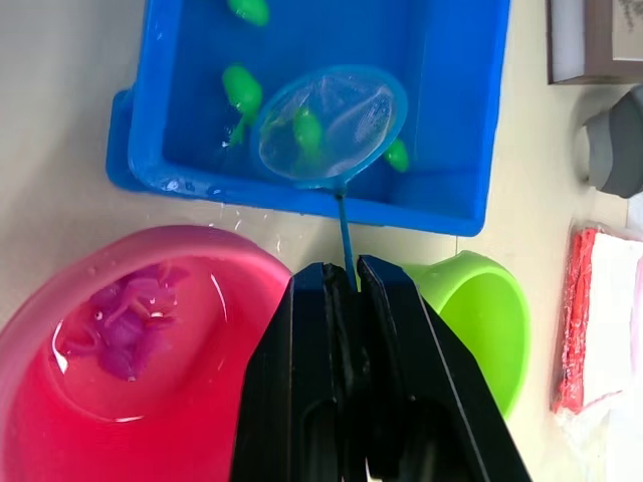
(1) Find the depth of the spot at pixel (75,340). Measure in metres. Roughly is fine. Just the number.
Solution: 0.17
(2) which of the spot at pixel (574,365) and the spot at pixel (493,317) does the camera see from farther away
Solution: spot at pixel (574,365)
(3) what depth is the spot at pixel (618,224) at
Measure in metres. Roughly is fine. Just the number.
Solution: 0.50
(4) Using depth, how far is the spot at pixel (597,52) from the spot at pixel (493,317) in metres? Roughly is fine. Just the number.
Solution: 0.30
